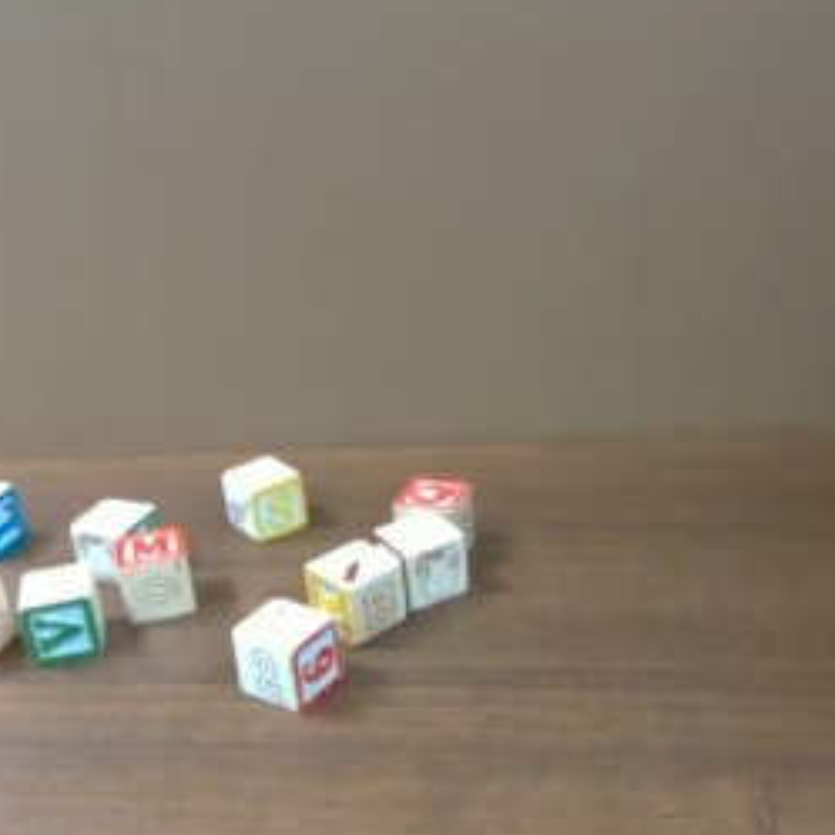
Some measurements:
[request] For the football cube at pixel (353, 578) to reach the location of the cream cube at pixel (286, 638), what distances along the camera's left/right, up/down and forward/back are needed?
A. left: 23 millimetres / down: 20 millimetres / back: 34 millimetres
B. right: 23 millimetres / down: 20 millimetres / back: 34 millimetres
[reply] A. left: 23 millimetres / down: 20 millimetres / back: 34 millimetres
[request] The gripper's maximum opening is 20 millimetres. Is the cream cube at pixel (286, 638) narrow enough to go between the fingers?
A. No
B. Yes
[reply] A. No
